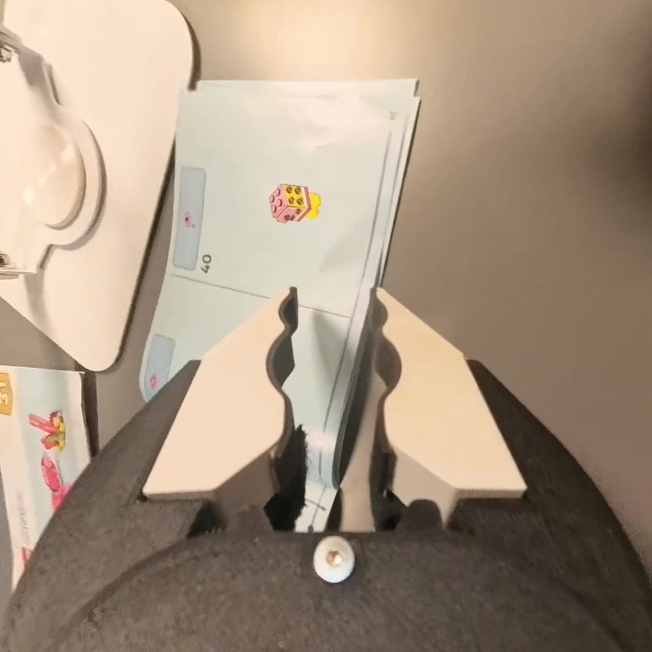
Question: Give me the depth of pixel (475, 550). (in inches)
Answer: 2.0 in

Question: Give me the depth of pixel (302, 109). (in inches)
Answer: 6.3 in

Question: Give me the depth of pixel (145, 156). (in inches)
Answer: 7.9 in

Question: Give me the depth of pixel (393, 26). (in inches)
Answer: 5.5 in

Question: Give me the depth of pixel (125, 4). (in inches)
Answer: 7.5 in

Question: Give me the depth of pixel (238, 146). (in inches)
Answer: 7.0 in

